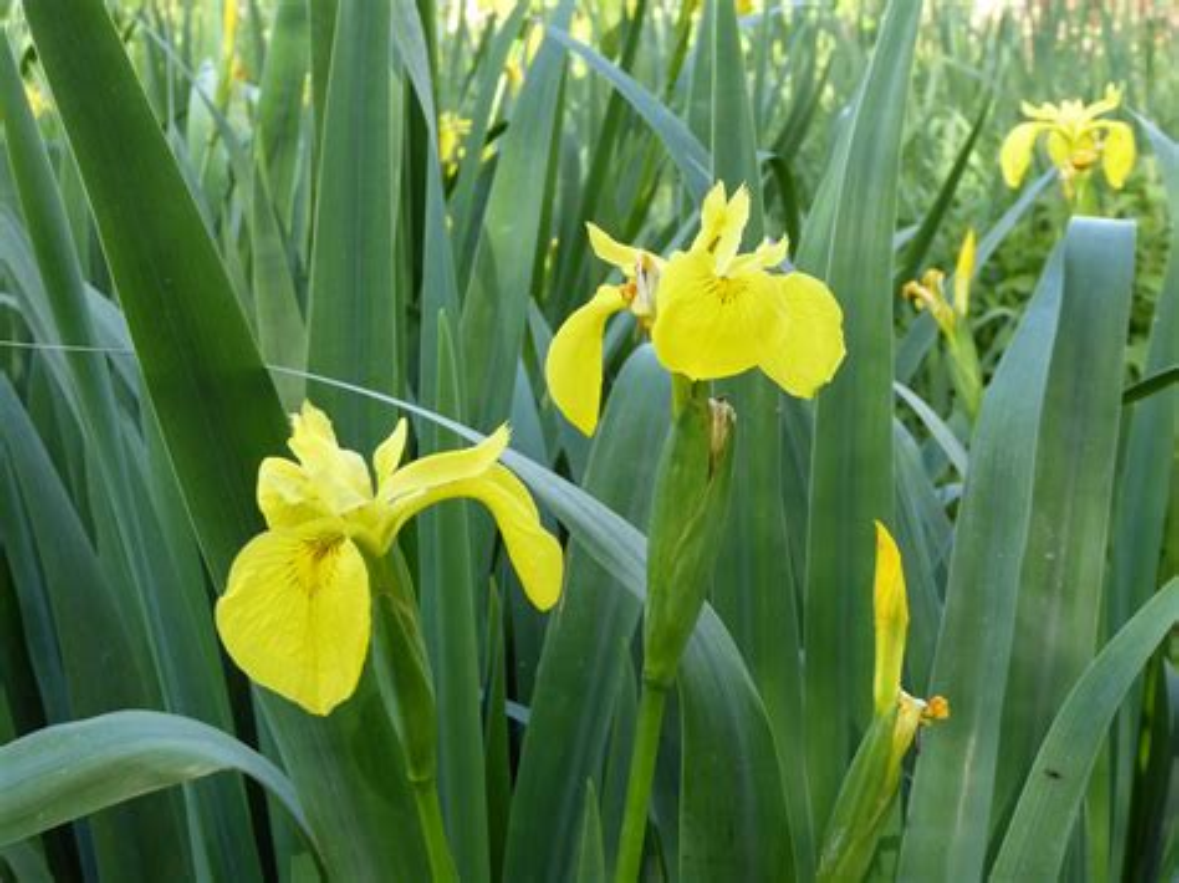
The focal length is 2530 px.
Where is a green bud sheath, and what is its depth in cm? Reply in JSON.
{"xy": [685, 528], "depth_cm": 62.6}
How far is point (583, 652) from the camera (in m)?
0.78
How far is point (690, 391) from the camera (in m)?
0.63
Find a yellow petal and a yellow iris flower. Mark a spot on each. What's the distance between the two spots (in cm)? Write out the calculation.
Yellow petal: at (299, 615), depth ≈ 56.3 cm
Yellow iris flower: at (334, 540), depth ≈ 57.6 cm
Gap in the image plane ≈ 1.7 cm
Depth gap = 57.6 - 56.3 = 1.3 cm
Total distance = √(gap in the image plane² + depth gap²) = √(1.7² + 1.3²) = 2.1 cm
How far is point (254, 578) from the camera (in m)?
0.57
